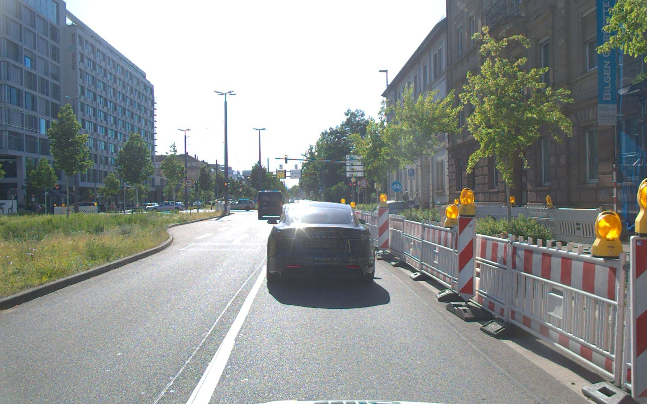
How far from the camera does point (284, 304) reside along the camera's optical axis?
26.0ft

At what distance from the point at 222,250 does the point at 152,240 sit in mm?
2548

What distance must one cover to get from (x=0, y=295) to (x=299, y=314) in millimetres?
4451

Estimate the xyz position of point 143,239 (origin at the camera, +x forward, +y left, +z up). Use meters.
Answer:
(16.75, 5.71, -1.18)

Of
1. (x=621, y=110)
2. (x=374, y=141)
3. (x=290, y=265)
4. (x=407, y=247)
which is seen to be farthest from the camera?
(x=374, y=141)

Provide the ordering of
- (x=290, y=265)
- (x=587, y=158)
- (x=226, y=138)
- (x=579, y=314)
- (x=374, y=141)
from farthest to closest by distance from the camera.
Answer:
1. (x=226, y=138)
2. (x=374, y=141)
3. (x=587, y=158)
4. (x=290, y=265)
5. (x=579, y=314)

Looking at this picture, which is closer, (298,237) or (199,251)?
(298,237)

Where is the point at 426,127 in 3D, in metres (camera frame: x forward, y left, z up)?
(25.74, -4.62, 3.20)

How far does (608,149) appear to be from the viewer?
1716 centimetres

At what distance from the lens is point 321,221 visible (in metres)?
9.13

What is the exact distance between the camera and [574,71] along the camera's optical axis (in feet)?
63.3

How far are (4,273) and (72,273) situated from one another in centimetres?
120

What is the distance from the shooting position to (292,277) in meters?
8.97

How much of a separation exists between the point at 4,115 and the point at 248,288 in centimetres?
8160

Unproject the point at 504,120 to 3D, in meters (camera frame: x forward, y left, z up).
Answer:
(14.64, -4.73, 2.02)

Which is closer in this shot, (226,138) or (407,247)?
(407,247)

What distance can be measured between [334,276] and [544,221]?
8.53 metres

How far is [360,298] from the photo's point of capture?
8.43 metres

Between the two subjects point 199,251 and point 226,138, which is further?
point 226,138

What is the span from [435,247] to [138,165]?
90.9 ft

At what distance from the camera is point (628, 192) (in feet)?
52.8

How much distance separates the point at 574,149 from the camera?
19.3 meters

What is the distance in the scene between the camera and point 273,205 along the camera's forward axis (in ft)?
147
